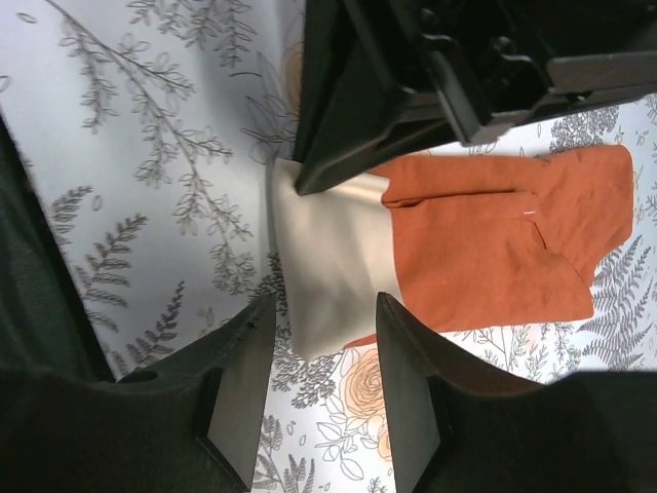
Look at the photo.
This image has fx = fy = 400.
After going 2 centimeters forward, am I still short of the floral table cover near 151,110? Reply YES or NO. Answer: YES
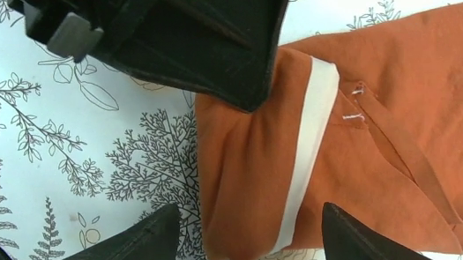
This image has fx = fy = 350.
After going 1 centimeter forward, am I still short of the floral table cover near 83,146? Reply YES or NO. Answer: YES
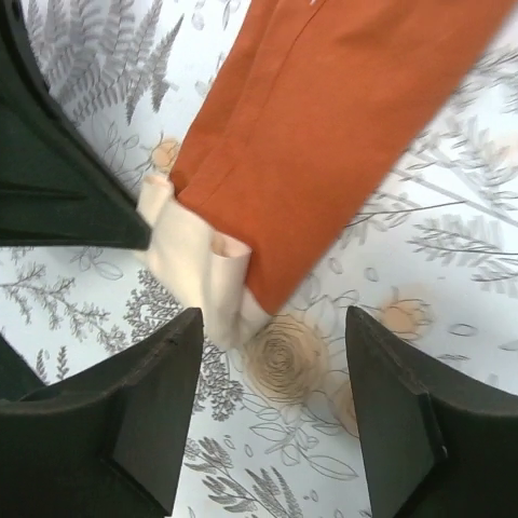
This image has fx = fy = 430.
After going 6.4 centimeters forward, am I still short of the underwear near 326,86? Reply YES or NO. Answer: YES
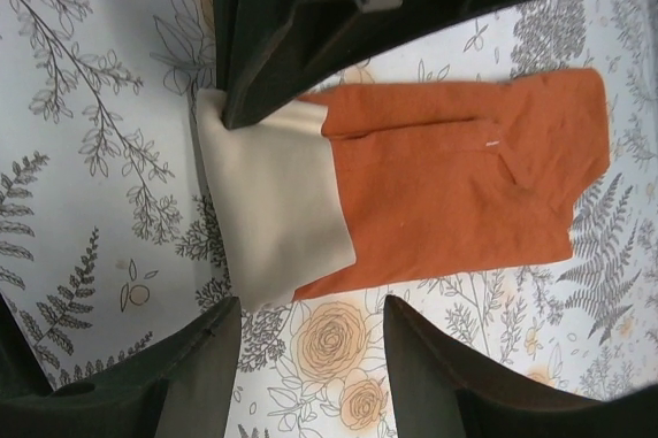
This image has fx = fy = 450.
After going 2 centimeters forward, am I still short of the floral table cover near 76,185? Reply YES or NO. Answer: YES
